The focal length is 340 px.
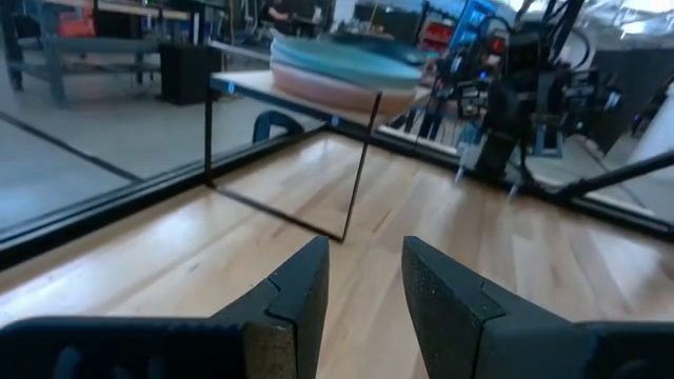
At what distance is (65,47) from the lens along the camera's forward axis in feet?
9.326

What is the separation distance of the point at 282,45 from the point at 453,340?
1.190ft

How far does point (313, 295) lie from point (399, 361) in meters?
0.235

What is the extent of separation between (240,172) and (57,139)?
100.52 inches

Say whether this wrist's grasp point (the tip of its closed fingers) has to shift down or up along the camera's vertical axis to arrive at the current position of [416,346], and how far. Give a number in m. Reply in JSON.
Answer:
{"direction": "down", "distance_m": 0.113}

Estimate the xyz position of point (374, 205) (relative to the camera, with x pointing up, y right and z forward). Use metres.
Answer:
(-0.020, 0.052, 0.511)

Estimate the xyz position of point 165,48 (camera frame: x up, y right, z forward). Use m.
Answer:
(1.402, -1.694, 3.303)

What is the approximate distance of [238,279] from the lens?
316 mm

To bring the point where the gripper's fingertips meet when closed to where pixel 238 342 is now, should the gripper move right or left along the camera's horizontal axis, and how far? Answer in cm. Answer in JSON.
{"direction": "left", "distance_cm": 2.0}

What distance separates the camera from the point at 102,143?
240.8cm

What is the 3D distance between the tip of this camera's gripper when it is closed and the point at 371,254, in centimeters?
29.3

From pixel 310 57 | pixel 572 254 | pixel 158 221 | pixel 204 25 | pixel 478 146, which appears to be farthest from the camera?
pixel 204 25

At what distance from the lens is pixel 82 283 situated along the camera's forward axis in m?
0.275

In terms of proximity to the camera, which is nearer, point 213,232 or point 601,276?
point 213,232

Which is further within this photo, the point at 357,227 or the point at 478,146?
the point at 478,146

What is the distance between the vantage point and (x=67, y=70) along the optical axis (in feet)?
9.636

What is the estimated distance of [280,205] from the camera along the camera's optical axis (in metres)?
0.454

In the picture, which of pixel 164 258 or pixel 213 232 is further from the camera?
pixel 213 232

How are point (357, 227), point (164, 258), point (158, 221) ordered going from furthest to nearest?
point (357, 227), point (158, 221), point (164, 258)

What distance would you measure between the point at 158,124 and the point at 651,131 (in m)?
5.618

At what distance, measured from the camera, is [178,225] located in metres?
0.369

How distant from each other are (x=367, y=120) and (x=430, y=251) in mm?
256

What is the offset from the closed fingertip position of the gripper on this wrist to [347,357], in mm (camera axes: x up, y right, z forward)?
(-110, -4, 156)

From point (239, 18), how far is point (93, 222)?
454.2 cm

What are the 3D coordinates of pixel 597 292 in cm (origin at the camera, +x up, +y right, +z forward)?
(-12.5, 32.3, 42.2)

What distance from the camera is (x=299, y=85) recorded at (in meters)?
0.345

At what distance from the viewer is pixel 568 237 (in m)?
0.549
